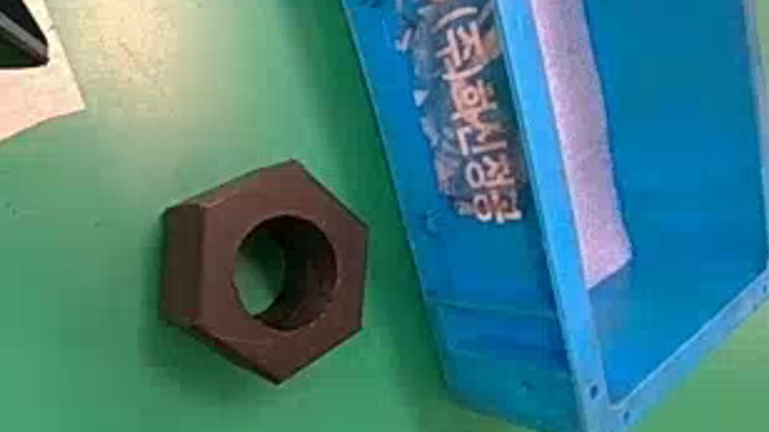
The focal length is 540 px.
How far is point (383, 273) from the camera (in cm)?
32.3
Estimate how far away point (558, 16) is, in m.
0.38
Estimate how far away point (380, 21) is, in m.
0.30
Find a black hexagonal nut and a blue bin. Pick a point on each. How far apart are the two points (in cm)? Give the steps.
Black hexagonal nut: pixel (275, 203), depth ≈ 23.1 cm
Blue bin: pixel (573, 298), depth ≈ 25.1 cm
Gap across the image ≈ 14.3 cm
Depth gap = 25.1 − 23.1 = 2.0 cm
Distance = √(gap across the image² + depth gap²) = √(14.3² + 2.0²) = 14.4 cm
